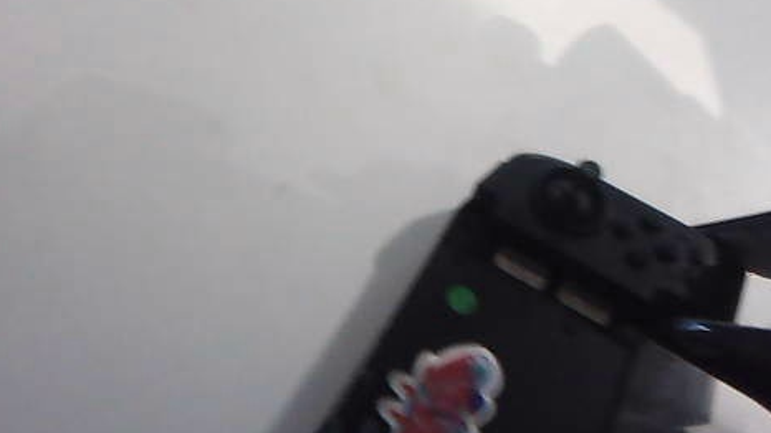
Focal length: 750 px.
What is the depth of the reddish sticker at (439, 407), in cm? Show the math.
Physical size: about 3.0 cm
Edges: (395, 394), (486, 421)
Size in the image = sqrt((486 - 395)^2 + (421 - 394)^2) = 95 px
Depth = focal length * physical size / size in the image = 750 * 3.0 / 95 = 23.7 cm
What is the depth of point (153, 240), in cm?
26.4
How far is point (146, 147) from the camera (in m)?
0.28
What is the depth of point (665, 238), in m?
0.29
